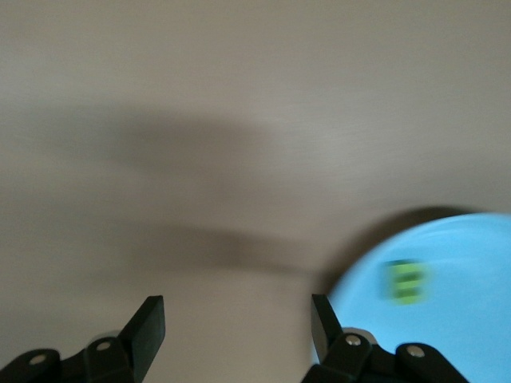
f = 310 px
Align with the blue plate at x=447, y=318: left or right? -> Right.
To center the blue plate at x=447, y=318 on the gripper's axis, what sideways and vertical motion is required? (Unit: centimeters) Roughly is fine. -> 15cm to the right, 4cm down.
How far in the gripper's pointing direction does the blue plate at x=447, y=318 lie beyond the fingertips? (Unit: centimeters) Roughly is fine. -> 6cm.
